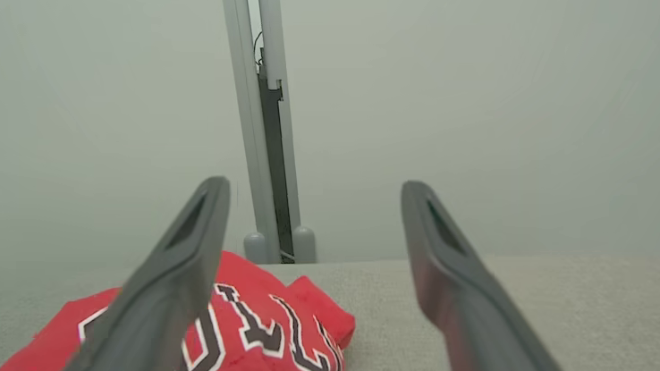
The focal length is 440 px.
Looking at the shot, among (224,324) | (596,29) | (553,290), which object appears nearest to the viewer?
(224,324)

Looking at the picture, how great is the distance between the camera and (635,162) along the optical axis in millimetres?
705

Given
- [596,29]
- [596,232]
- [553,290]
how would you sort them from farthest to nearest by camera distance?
[596,232] → [596,29] → [553,290]

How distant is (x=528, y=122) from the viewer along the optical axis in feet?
2.280

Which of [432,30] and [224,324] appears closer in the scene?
[224,324]

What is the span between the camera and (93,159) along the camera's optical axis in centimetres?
72.5

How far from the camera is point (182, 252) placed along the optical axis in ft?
0.278

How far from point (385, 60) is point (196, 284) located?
2.099 feet

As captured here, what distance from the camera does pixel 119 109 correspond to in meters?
0.701

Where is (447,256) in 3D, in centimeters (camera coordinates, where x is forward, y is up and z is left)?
(8.6, -1.4, -2.3)

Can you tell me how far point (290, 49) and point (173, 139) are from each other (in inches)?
9.40

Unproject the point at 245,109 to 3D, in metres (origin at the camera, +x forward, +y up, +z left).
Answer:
(0.706, 0.122, 0.136)

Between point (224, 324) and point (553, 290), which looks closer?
point (224, 324)

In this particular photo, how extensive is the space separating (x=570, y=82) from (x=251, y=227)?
1.834ft

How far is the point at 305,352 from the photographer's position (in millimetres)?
213

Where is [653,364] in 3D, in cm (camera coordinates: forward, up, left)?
(27.3, -11.5, -20.8)

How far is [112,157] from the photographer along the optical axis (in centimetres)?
72.4

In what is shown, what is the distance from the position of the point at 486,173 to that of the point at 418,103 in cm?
16.5

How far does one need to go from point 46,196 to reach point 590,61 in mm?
910

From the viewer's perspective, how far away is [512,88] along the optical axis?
2.237 feet

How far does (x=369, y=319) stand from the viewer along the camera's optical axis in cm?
33.9

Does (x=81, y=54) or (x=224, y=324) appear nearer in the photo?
(x=224, y=324)

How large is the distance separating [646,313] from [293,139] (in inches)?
20.78
